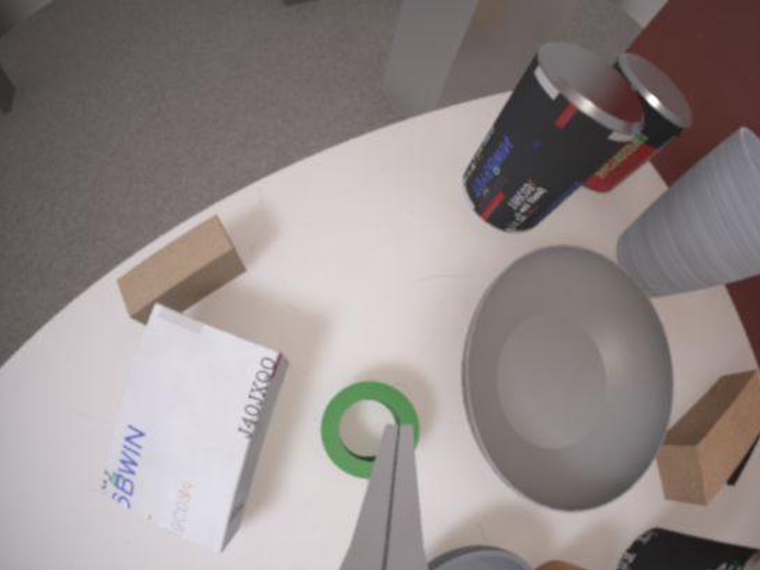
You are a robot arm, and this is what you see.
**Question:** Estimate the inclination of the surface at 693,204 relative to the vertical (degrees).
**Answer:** Approx. 4°.

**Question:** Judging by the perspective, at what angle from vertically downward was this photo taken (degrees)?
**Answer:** Approx. 20°.

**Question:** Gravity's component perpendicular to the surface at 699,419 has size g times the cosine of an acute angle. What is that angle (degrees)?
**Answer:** Approx. 90°.

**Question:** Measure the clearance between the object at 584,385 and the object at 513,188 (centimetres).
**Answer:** Approx. 2.5 cm.

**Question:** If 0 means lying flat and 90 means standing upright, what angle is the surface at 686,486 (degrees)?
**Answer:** Approx. 90°.

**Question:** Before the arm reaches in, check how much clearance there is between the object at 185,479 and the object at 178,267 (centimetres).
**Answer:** Approx. 0.5 cm.

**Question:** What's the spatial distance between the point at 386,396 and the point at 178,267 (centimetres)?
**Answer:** Approx. 12.7 cm.

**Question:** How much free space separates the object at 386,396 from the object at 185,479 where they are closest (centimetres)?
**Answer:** Approx. 2.7 cm.

